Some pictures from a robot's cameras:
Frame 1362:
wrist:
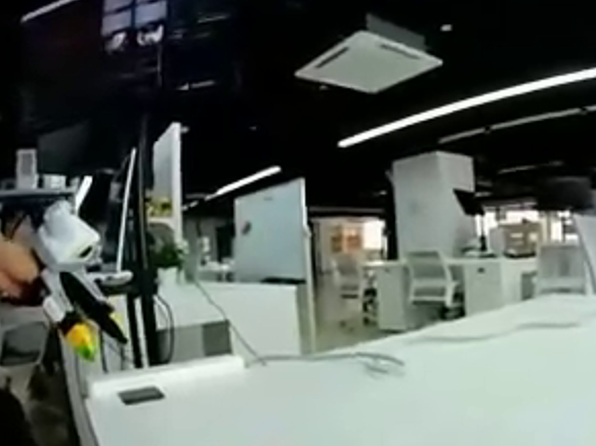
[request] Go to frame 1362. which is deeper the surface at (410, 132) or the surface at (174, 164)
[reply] The surface at (410, 132).
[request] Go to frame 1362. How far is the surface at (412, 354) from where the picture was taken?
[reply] 0.58 m.
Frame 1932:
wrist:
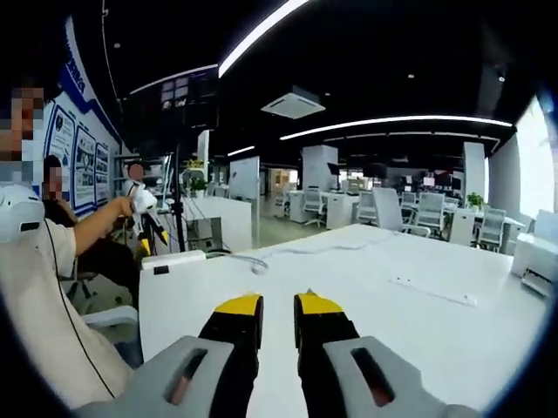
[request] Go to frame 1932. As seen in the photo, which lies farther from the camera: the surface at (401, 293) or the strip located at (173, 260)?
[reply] The strip located at (173, 260).
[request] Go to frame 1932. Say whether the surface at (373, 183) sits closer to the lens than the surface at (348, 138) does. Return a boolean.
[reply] True
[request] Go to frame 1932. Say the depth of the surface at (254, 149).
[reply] 4.88 m.
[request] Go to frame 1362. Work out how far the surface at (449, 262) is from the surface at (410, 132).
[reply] 1.68 m.
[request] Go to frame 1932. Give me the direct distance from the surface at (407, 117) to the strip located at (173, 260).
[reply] 4.33 m.
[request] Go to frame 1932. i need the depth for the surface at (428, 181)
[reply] 3.90 m.
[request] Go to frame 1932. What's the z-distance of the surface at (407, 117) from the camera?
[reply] 2.76 m.
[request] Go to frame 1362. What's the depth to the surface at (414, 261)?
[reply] 4.09 m.
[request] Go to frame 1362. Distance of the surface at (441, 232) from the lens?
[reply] 4.70 m.
